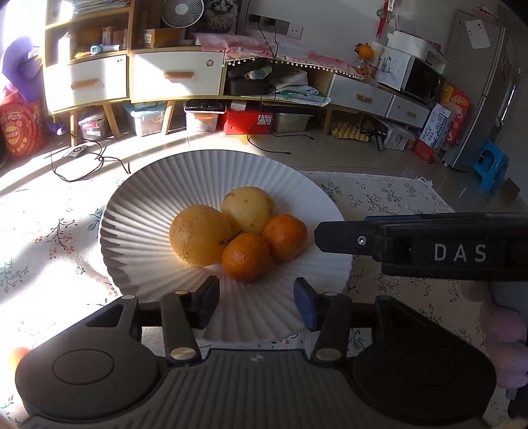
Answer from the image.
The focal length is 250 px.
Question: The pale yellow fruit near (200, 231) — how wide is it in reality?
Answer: 4.4 cm

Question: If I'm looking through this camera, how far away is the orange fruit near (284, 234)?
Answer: 18.2 cm

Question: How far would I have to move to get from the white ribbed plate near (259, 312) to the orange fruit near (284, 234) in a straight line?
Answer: 6.1 cm

